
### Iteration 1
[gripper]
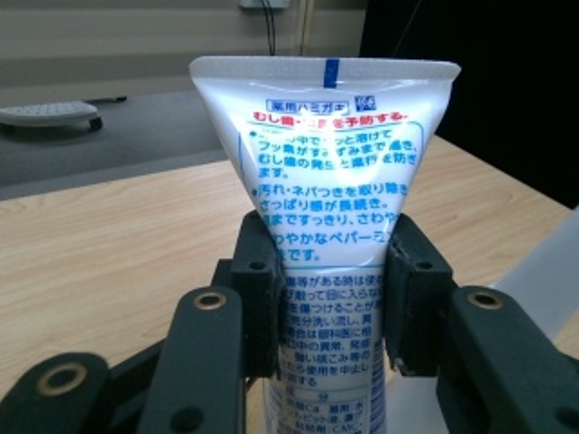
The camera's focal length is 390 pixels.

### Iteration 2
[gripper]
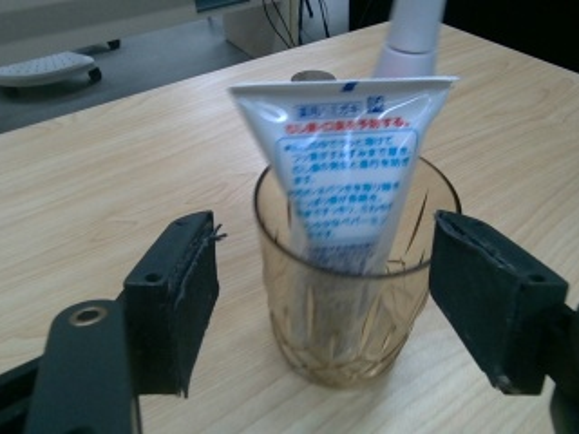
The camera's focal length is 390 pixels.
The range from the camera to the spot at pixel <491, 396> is 194 millimeters.
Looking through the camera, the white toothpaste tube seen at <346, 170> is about 134 millimeters away.
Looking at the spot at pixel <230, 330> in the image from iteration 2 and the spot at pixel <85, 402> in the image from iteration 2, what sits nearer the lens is the spot at pixel <85, 402> in the image from iteration 2.
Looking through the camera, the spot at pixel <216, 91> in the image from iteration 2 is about 414 millimeters away.
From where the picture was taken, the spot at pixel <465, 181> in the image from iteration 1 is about 453 millimeters away.
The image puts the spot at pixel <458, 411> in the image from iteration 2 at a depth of 189 millimeters.
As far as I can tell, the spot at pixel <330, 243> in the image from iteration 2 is 143 millimeters from the camera.
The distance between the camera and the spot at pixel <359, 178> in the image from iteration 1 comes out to 89 millimeters.
